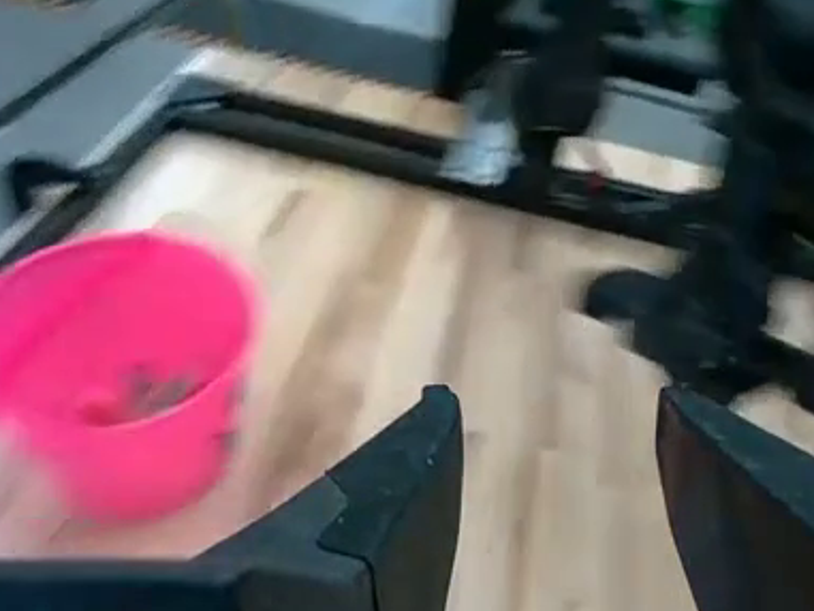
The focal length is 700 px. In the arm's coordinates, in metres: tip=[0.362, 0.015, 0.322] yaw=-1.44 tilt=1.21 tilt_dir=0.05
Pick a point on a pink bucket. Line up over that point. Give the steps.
Pink bucket: pixel (101, 334)
Going straight down, the gripper lands: below the image
Error right in the image ≈ -0.216 m
Error up in the image ≈ 0.244 m
Image right, in the arm's axes = (cos(yaw), sin(yaw)) = (cos(-1.44), sin(-1.44)) = (0.130, -0.991)
Image up, in the arm's axes = (-sin(yaw), cos(yaw)) = (0.991, 0.130)
Move = error right · image right + error up · image up = -0.216 · (0.130, -0.991) + 0.244 · (0.991, 0.130) = (0.214, 0.246) m
New position = tip + move = (0.362, 0.015) + (0.214, 0.246) = (0.576, 0.261) m
Distance to move = √(0.214² + 0.246²) = 0.326 m
Lined up before moving (within 0.02 m)? 0.326 ≥ 0.02, so no
